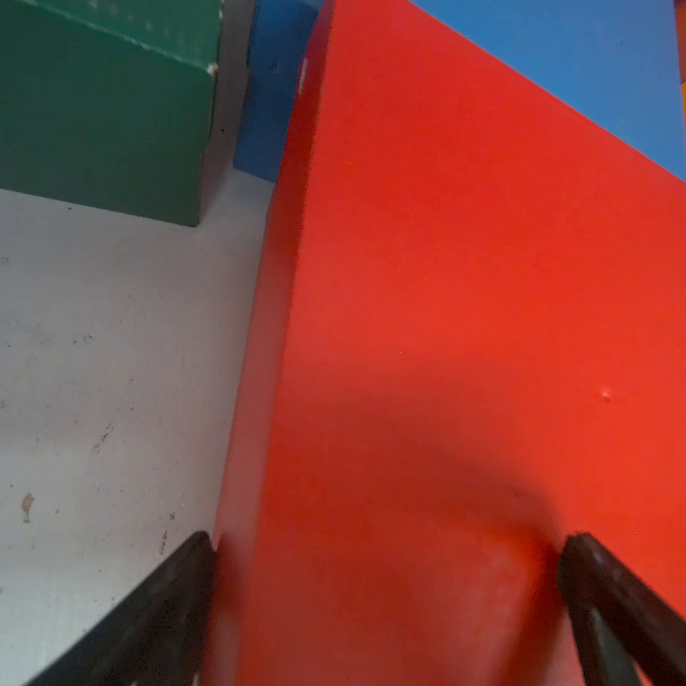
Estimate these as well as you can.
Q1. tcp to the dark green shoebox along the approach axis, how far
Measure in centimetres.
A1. Still 8 centimeters.

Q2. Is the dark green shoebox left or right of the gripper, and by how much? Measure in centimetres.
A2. Roughly 10 centimeters left.

